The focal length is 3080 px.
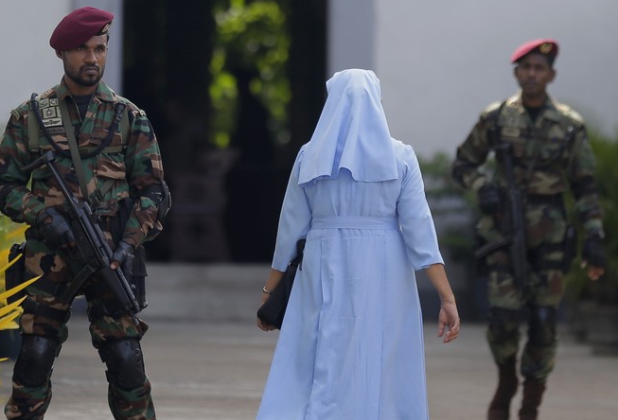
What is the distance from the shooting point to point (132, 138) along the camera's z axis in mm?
11456

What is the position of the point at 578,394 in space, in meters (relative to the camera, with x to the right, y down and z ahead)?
(1.72, 1.18, 19.75)

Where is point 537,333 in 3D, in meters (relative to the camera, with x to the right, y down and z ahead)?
(1.18, 0.64, 16.03)

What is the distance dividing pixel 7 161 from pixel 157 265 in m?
16.7

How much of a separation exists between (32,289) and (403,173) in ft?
4.91

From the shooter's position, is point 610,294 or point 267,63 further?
point 267,63

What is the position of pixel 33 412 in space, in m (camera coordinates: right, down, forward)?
(-1.00, 0.74, 11.18)

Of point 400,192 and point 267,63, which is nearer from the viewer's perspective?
point 400,192

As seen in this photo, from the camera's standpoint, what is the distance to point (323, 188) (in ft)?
38.3

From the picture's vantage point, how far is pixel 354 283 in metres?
11.5

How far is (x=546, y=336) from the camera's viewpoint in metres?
16.0

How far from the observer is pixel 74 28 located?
1120cm

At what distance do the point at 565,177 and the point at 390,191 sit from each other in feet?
16.6

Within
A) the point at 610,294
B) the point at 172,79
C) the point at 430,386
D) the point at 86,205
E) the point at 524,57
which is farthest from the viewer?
the point at 172,79

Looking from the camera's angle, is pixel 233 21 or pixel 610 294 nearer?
pixel 610 294

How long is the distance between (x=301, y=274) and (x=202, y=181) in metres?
22.9

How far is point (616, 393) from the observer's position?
1981cm

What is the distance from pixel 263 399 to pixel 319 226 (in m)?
0.72

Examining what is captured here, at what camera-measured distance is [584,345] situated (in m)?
24.9

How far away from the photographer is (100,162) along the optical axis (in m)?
11.4

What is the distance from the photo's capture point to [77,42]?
1123cm

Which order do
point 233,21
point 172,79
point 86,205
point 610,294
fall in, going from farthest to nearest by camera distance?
1. point 233,21
2. point 172,79
3. point 610,294
4. point 86,205

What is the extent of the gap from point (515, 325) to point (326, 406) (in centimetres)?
479
